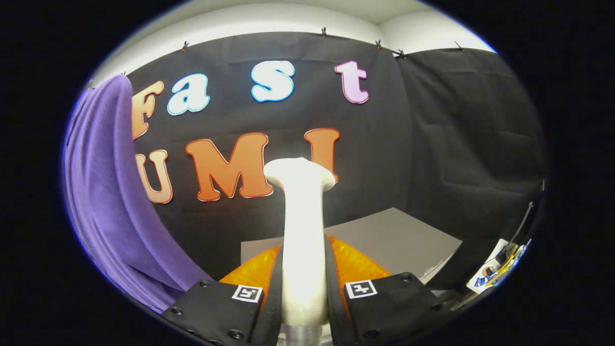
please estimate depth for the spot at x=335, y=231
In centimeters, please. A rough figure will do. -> Estimated at 46 cm.
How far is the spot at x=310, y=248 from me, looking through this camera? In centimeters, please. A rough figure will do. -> 11 cm from the camera.
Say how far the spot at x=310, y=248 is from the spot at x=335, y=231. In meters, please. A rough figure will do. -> Straight line: 0.38 m.
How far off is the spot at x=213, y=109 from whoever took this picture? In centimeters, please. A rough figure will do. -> That's 58 cm.
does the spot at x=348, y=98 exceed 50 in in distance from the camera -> No.
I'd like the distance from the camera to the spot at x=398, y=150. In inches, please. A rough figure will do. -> It's about 32 in away.
